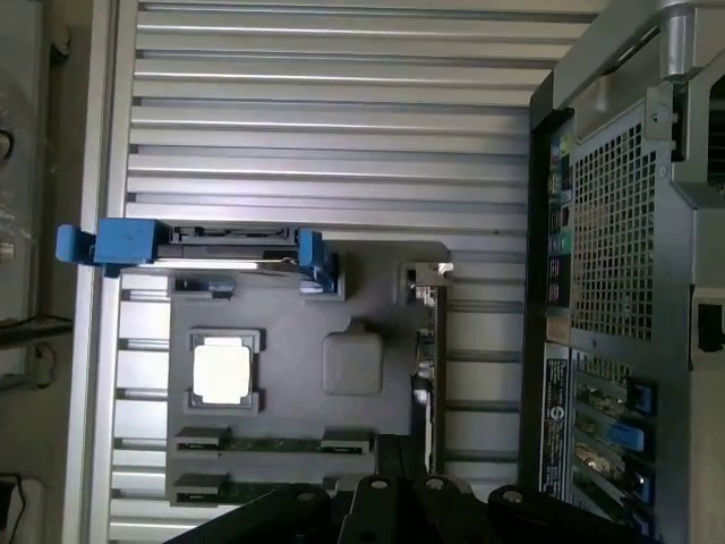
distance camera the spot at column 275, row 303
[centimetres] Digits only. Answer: 35
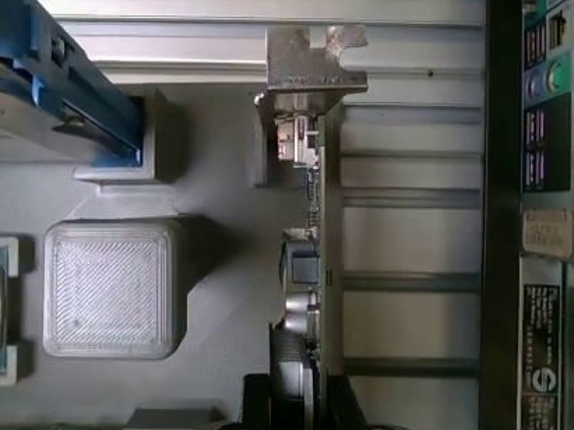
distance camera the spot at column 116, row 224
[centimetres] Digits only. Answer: 11
